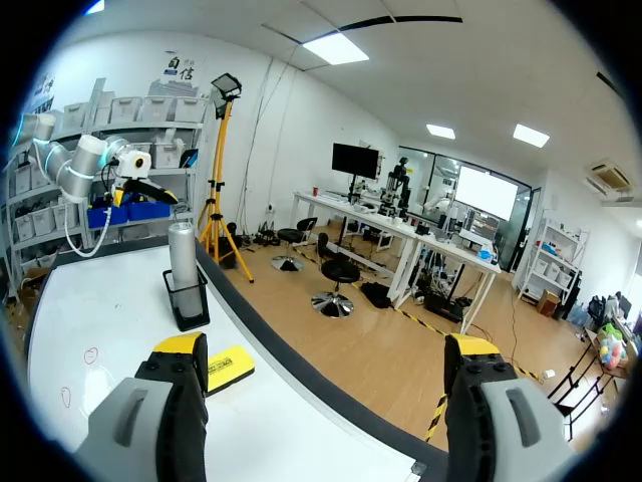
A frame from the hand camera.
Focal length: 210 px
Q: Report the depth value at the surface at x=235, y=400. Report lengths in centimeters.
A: 22.7
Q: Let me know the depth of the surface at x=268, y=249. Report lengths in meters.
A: 2.633
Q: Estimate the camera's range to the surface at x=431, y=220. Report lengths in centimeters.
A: 293.0
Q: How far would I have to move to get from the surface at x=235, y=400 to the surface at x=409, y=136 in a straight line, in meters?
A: 6.104
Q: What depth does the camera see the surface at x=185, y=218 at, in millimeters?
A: 1686
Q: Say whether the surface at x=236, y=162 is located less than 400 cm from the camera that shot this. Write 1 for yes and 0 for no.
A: 1
